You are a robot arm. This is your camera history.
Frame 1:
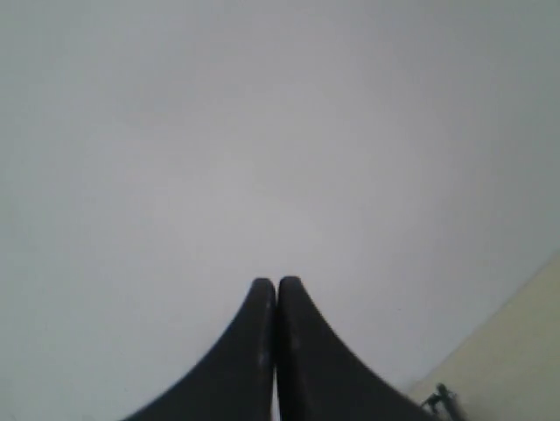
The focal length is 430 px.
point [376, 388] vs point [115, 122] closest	Point [376, 388].
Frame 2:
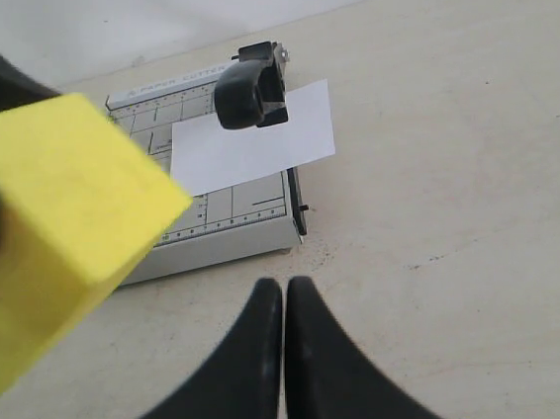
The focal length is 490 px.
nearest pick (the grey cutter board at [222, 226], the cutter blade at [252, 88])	The cutter blade.
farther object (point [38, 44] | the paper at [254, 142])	Point [38, 44].
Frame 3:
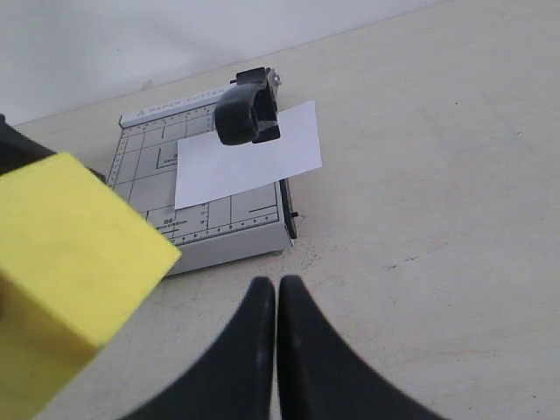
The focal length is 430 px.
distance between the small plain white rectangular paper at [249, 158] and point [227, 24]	10.7 inches.
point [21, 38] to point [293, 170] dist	17.9 inches.
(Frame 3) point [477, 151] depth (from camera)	14.9 inches.
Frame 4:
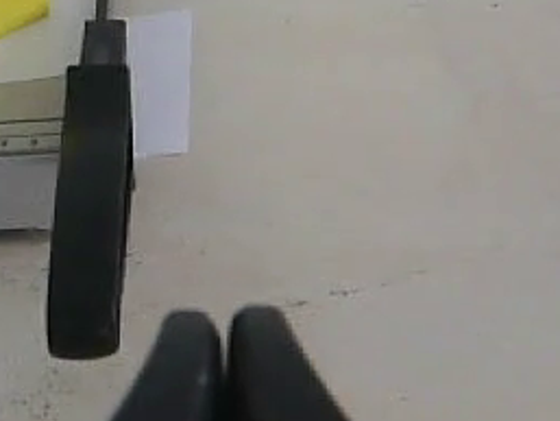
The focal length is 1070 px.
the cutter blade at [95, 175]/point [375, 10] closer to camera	The cutter blade at [95, 175].
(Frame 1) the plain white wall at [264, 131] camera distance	25.2 inches.
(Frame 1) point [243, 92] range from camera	25.1 inches.
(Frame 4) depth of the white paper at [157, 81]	17.3 inches.
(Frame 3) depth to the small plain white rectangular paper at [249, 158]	15.7 inches.
